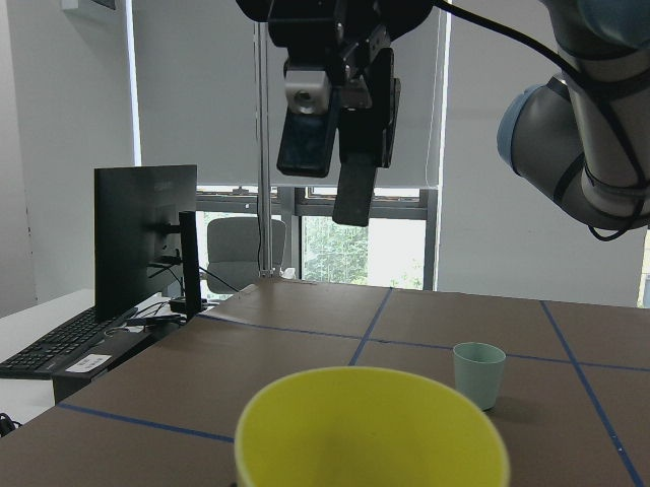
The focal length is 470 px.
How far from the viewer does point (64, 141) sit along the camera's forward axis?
7.350 ft

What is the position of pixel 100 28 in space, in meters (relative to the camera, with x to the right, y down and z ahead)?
(-1.172, -1.129, 2.447)

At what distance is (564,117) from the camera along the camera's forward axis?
49.8 centimetres

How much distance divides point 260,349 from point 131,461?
1.184ft

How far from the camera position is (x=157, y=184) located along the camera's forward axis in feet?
3.795

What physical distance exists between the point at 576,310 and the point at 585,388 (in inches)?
16.99

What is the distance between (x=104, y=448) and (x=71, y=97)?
7.057 ft

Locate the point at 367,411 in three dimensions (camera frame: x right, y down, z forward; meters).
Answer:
(0.017, 0.066, 0.186)

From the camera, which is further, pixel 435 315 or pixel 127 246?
pixel 435 315

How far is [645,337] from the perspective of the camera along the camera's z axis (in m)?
1.003

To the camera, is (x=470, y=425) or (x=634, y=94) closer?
(x=470, y=425)

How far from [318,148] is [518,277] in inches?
97.67

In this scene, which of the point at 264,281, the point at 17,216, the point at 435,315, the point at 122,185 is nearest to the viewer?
the point at 122,185

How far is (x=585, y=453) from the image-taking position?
61.4 cm

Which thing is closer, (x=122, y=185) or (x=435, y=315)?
(x=122, y=185)

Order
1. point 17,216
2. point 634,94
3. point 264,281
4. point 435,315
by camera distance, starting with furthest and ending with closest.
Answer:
point 17,216, point 264,281, point 435,315, point 634,94

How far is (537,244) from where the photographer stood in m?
2.404

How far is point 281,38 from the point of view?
0.650 ft

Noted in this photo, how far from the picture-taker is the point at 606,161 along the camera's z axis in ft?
1.295

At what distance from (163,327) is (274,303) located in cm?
29.0

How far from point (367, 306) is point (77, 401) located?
2.207ft

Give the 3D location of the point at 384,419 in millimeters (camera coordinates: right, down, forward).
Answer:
(23, 68, 184)

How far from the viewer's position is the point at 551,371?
84.3 centimetres
